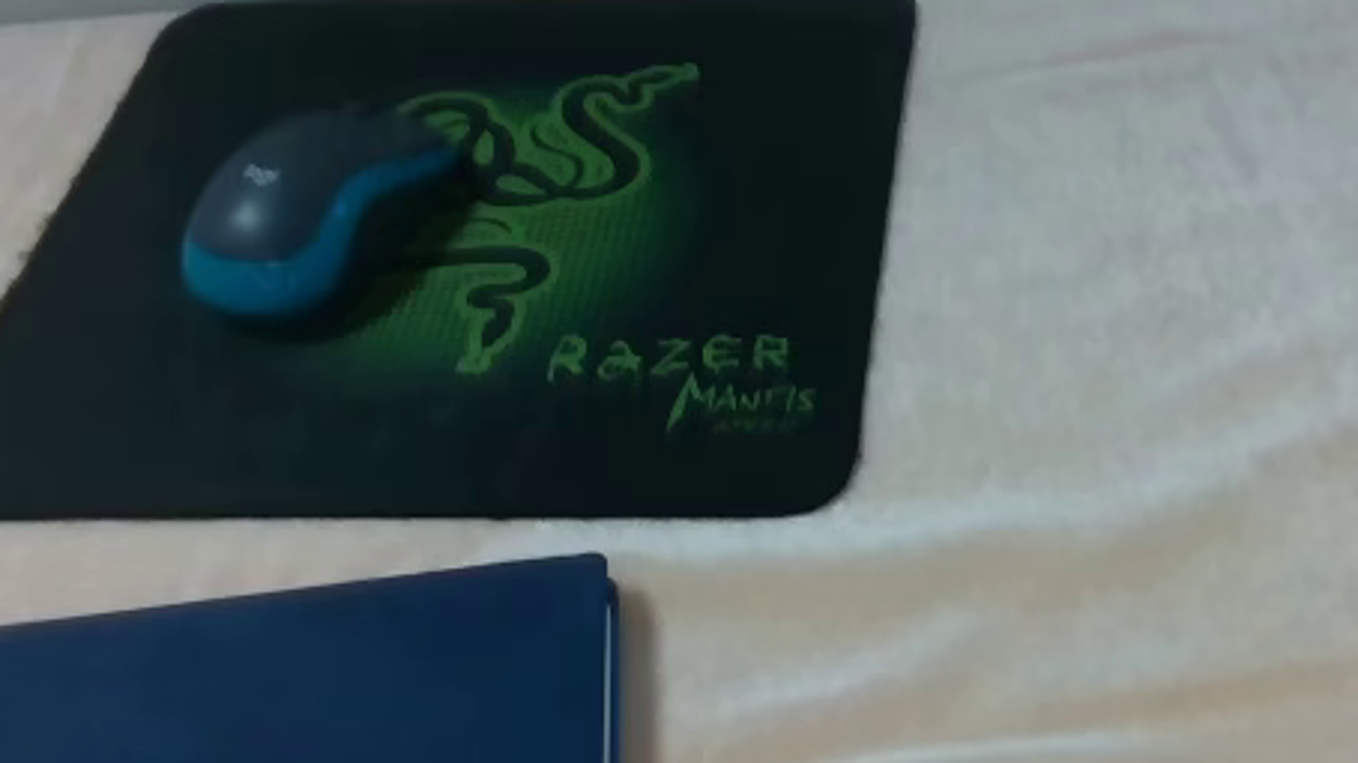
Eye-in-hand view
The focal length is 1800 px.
- the mouse width estimate: 55 mm
- nearer to lens (the mouse / the navy notebook): the navy notebook
